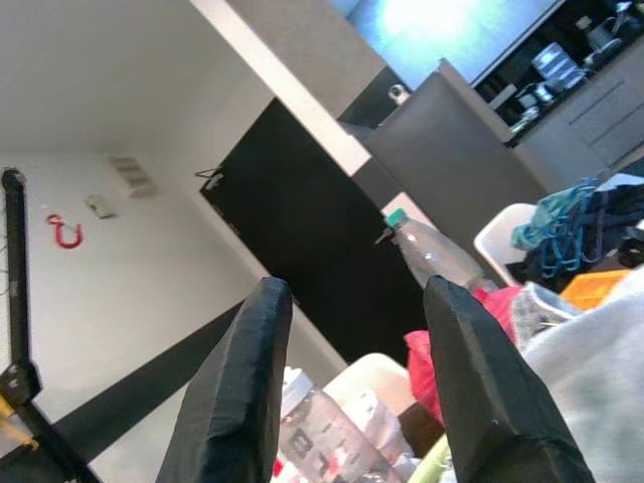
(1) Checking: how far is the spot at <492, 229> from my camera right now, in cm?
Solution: Measured from the camera, the spot at <492, 229> is 122.0 centimetres away.
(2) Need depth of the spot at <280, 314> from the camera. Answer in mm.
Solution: The spot at <280, 314> appears at a camera distance of 84 millimetres.
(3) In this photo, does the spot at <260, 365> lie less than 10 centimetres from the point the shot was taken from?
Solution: Yes
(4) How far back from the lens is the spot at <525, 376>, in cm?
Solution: In this image, the depth of the spot at <525, 376> is roughly 6.8 centimetres.
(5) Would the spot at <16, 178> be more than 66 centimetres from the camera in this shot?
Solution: Yes
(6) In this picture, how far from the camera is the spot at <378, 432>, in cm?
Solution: In camera coordinates, the spot at <378, 432> has a depth of 55.5 centimetres.
